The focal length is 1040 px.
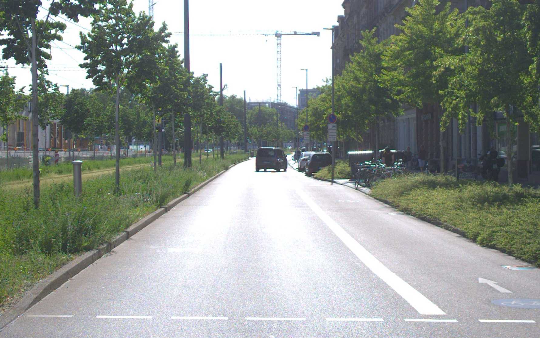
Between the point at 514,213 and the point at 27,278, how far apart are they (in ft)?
34.2

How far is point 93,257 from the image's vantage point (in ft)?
45.0

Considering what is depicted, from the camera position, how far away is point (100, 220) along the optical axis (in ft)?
50.6

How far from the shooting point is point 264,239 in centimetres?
1855

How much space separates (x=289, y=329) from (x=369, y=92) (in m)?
47.7

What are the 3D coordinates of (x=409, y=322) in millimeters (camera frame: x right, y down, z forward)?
(1266, 1388, 9499)

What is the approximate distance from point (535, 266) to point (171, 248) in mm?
5545

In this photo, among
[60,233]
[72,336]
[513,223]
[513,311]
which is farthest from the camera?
[513,223]

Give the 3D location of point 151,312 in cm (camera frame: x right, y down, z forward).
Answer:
(-113, 136, 995)

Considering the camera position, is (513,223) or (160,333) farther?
(513,223)

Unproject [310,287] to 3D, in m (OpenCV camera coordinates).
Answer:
(0.47, 1.35, 11.98)

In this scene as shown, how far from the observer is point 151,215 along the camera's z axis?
21847 millimetres

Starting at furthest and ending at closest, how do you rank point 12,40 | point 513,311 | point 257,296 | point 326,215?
1. point 326,215
2. point 12,40
3. point 257,296
4. point 513,311

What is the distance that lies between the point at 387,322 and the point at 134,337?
7.90 feet

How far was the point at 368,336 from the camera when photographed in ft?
29.1

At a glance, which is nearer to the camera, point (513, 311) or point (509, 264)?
point (513, 311)

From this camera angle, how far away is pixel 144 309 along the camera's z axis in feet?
33.2

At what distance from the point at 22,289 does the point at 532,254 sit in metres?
8.13

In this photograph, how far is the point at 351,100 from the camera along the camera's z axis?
66.1 m

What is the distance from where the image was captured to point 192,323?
9.50 m

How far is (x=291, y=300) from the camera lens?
10.8 metres

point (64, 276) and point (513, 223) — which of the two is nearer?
point (64, 276)

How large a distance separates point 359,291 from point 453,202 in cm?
1267
